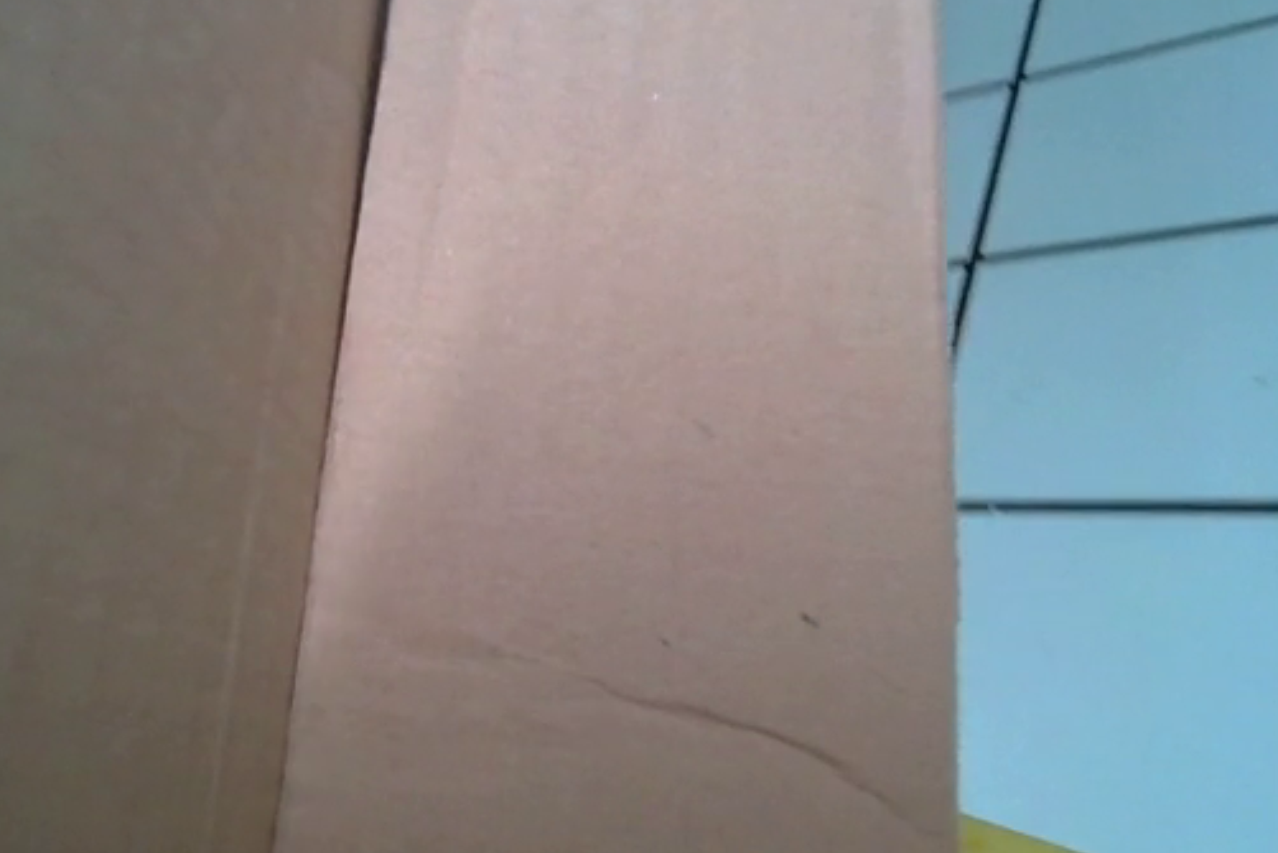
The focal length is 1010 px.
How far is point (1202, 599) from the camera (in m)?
0.22
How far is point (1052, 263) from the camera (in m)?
0.31
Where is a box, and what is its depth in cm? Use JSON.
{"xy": [594, 632], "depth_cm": 5.5}
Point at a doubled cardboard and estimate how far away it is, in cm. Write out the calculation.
Position in the image: (617, 810)
Endpoints: (329, 468), (946, 466)
Span in pixels = √((946 - 329)² + (468 - 466)²) = 617 px
True span ≈ 3.5 cm
Depth = focal length × true span / span in pixels = 1010 × 3.5 / 617 = 5.7 cm
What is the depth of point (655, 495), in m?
0.06
